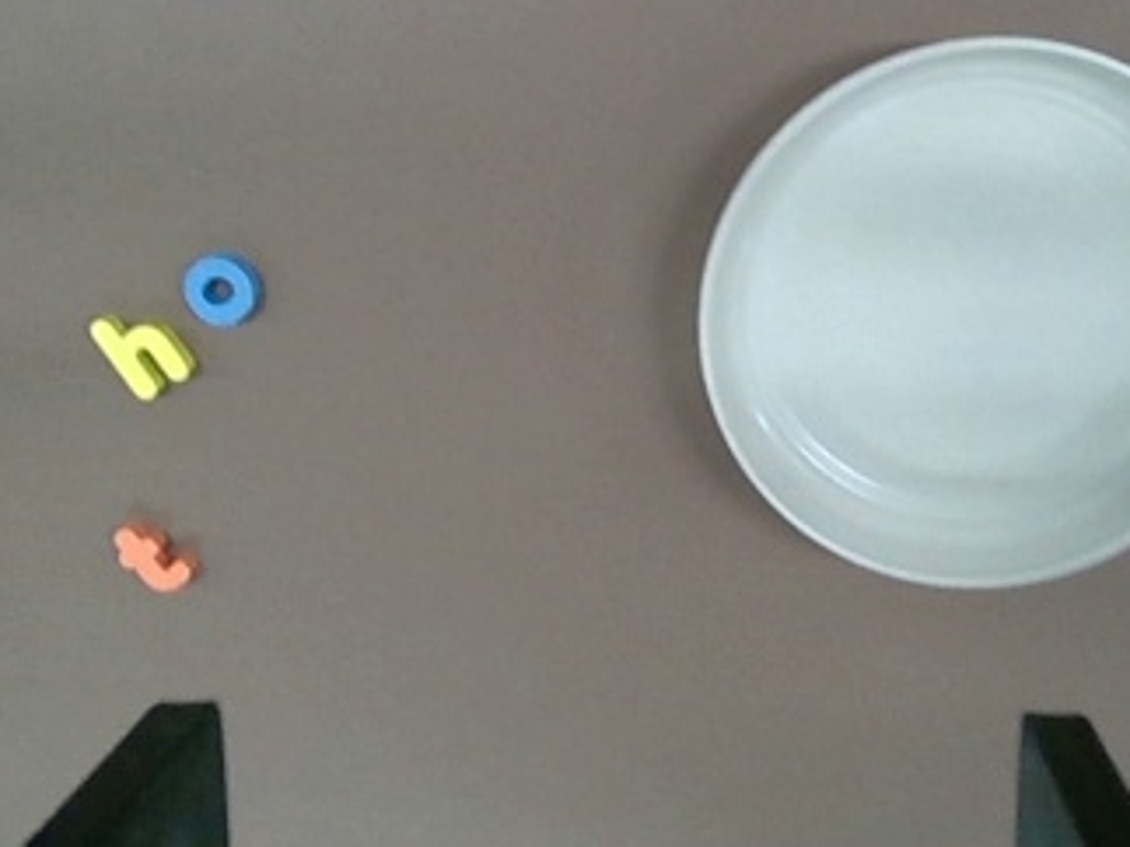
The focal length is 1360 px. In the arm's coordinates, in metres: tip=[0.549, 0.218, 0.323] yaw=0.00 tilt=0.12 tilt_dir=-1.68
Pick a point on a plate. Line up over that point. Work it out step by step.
Plate: pixel (988, 299)
Spot straight below the gripper: (694, 201)
Gap right in the image ≈ 0.105 m
Gap up in the image ≈ -0.035 m
Image right, in the arm's axes = (cos(yaw), sin(yaw)) = (cos(0.00), sin(0.00)) = (1.000, 0.000)
Image up, in the arm's axes = (-sin(yaw), cos(yaw)) = (0.000, 1.000)
Move = gap right × image right + gap up × image up = 0.105 × (1.000, 0.000) + (-0.035) × (0.000, 1.000) = (0.105, -0.035) m
Goal = tip + move = (0.549, 0.218) + (0.105, -0.035) = (0.654, 0.183) m
Length of the move = √(0.105² + (-0.035)²) = 0.111 m
Lined up before moving (within 0.02 m)? 0.111 ≥ 0.02, so no
